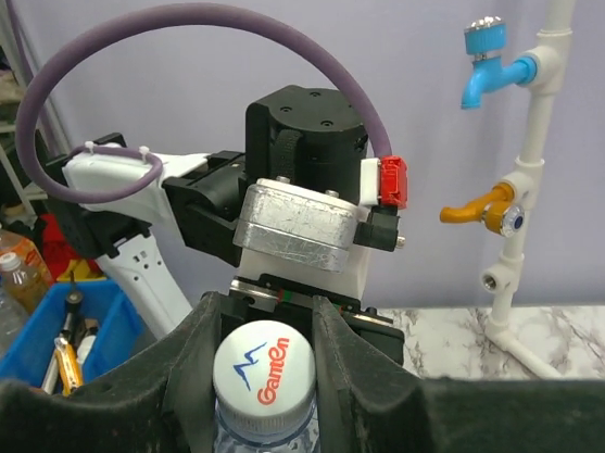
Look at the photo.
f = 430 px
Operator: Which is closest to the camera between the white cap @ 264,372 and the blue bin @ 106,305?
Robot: The white cap is nearer the lens.
